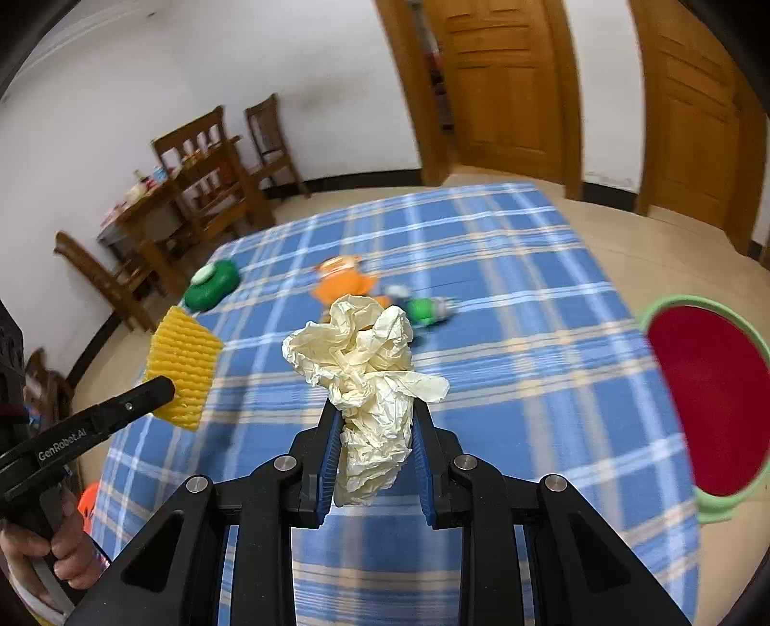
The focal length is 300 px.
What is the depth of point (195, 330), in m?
0.191
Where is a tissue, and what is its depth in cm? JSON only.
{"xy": [365, 368], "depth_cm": 10.7}
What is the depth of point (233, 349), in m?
0.282
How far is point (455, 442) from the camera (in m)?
0.090
